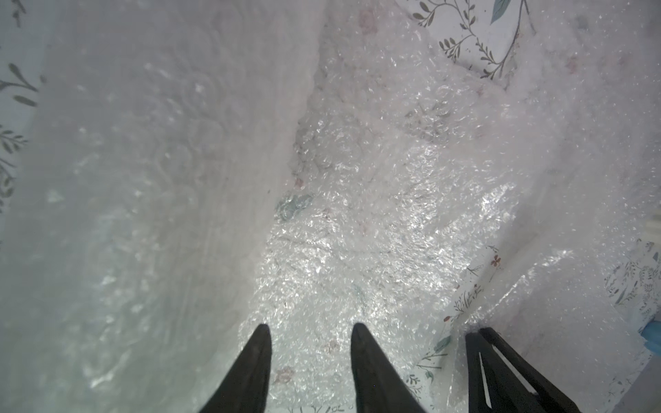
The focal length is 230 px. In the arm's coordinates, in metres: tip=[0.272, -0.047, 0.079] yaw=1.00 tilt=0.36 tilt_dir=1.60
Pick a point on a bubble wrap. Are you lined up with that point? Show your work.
Bubble wrap: pixel (375, 215)
Spot straight below the gripper: (284, 255)
Gap right in the image ~ 0.068 m
Gap up in the image ~ 0.020 m
Image right, in the arm's axes = (cos(yaw), sin(yaw)) = (cos(1.00), sin(1.00)) = (0.540, 0.841)
Image up, in the arm's axes = (-sin(yaw), cos(yaw)) = (-0.841, 0.540)
Move = gap right * image right + gap up * image up = 0.068 * (0.540, 0.841) + 0.020 * (-0.841, 0.540) = (0.020, 0.068) m
Goal = tip + move = (0.272, -0.047) + (0.020, 0.068) = (0.292, 0.021) m
Distance to move = sqrt(0.020**2 + 0.068**2) = 0.071 m
Lined up (within 0.02 m)? 0.071 >= 0.02, so no
